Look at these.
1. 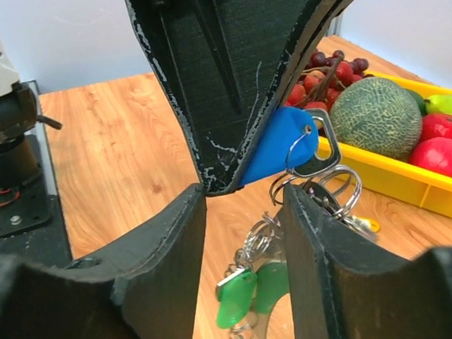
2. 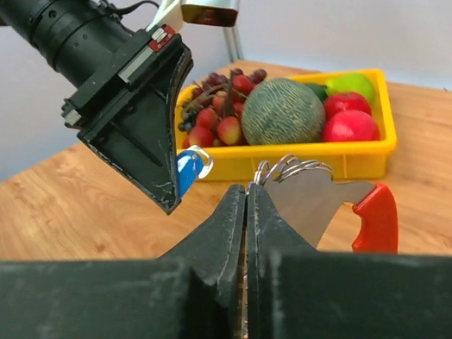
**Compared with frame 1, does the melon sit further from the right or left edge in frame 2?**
right

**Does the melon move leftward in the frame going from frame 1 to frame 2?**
yes

